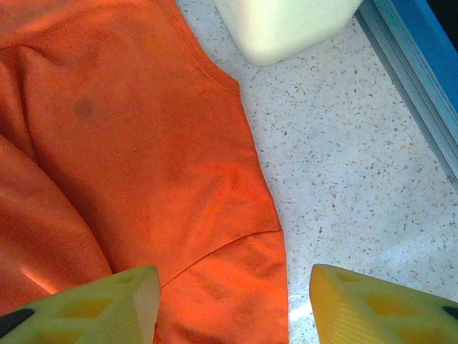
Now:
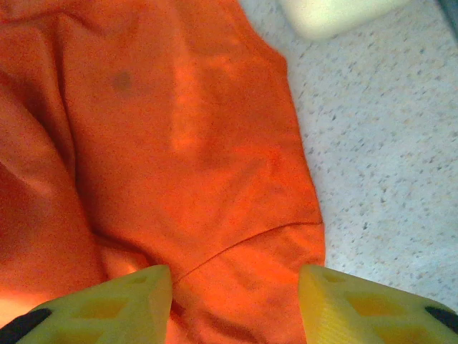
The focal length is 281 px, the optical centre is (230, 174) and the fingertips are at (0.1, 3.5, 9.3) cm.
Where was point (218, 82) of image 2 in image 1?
[178, 105]
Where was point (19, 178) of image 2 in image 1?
out of view
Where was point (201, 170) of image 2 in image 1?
[166, 188]
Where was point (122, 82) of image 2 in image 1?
[85, 108]
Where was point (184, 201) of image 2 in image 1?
[151, 218]
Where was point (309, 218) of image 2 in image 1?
[269, 227]
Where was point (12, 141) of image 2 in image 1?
out of view
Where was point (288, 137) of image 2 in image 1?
[245, 154]
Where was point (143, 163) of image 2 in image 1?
[109, 184]
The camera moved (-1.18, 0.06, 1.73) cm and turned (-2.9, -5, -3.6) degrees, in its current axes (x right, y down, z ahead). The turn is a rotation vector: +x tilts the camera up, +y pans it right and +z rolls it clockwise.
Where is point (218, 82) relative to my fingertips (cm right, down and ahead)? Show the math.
Same point in image 1: (178, 105)
Lens distortion: small
Without the rotation = (178, 105) rotated by (2.9, 5, 3.6) degrees = (207, 88)
Disparity in x = 207 - 218 = -11 px
Pixels from centre = 207 - 230 = -23 px
Depth = (focal length * move right - pixels from centre * move ahead) / disparity = (281 * (-1.18) - (-23) * 1.73) / (-11) = (-331.58 - (-39.79)) / (-11) = -291.79 / (-11) = 26.5 cm
Right of the camera = (x - centre x) * depth / focal length = (218 - 230) * 26.5 / 281 = -1.1 cm
Down from the camera = (y - centre y) * depth / focal length = (82 - 174) * 26.5 / 281 = -8.7 cm
Offset = (right, down, depth) - fingertips = (-1.1, -8.7, 26.5) - (0.1, 3.5, 9.3) = (-1.2, -12.2, 17.2) cm
Between the fingers? no
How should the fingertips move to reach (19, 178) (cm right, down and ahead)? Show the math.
Same point in image 1: out of view, so can't triangulate
Estimated depth ≈ 24.0 cm
Right of the camera ≈ -18.2 cm
Down from the camera ≈ 0.3 cm
Offset = (right, down, depth) - fingertips = (-18.2, 0.3, 24.0) - (0.1, 3.5, 9.3) = (-18.3, -3.2, 14.7) cm
Between the fingers? no
